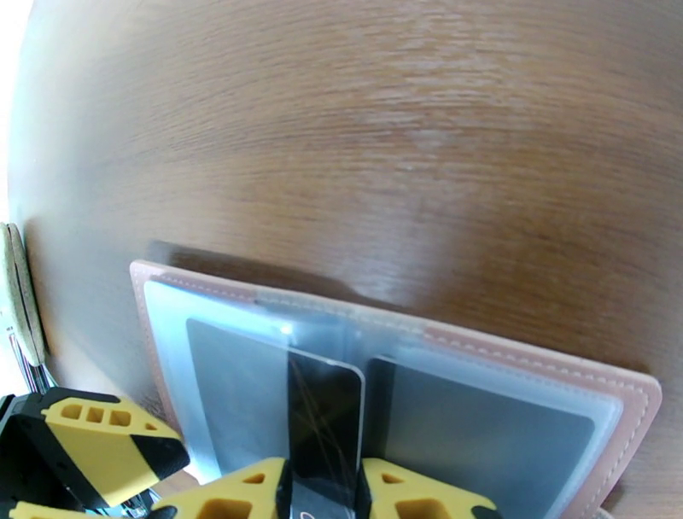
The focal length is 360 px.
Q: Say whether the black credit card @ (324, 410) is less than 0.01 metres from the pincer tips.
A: nope
